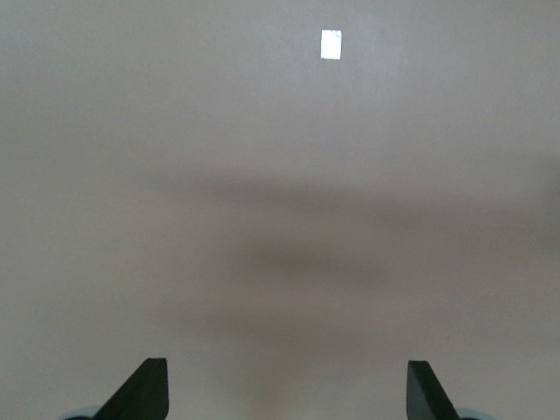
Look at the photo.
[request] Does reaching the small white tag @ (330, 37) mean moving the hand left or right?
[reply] Right
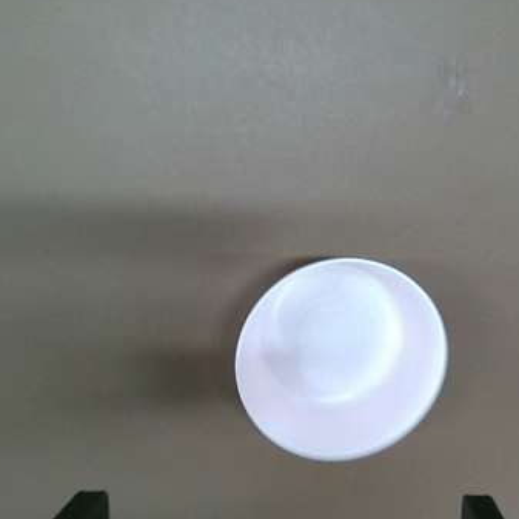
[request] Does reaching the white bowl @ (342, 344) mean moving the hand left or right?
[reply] Right
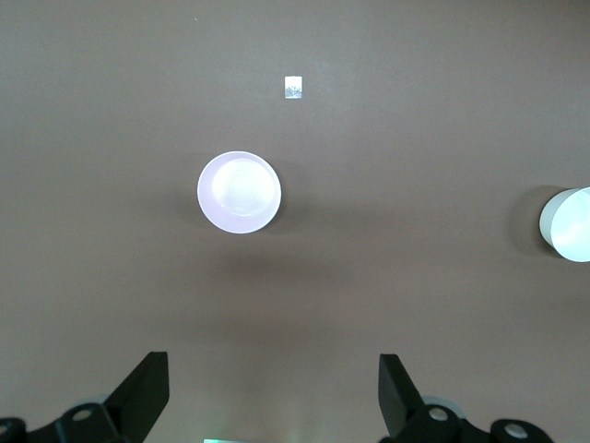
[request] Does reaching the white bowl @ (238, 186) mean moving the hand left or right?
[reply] Left
